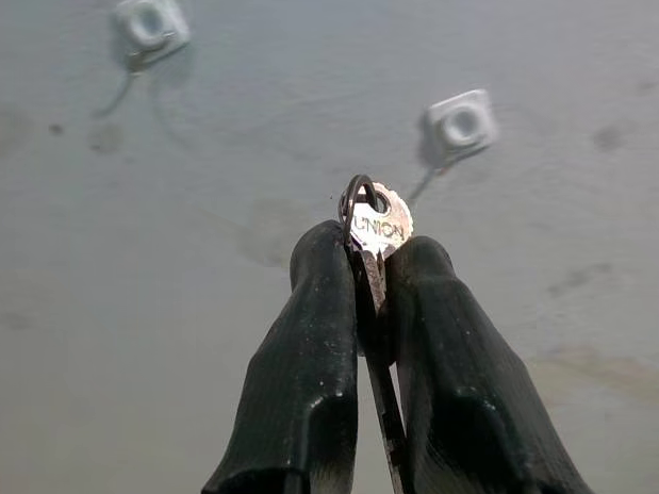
Taking depth into account, what's the distance between the surface at (641, 70) and the surface at (610, 202)? Answer in inches. Round it.
about 4 in
How distant is the surface at (235, 192) from the surface at (658, 133)? Answer in inches. Round it.
about 13 in
Can you tell how far the surface at (235, 192) is from the camera? Answer in inches. Round it.
about 13 in
Let me know the depth of the surface at (658, 133). Answer in inches. Round it.
about 12 in
What depth does the camera see the surface at (439, 37) at? Answer in inches. Round it.
about 12 in
distance the surface at (226, 149) and the surface at (519, 84)
Answer in inches. Round it.
about 9 in
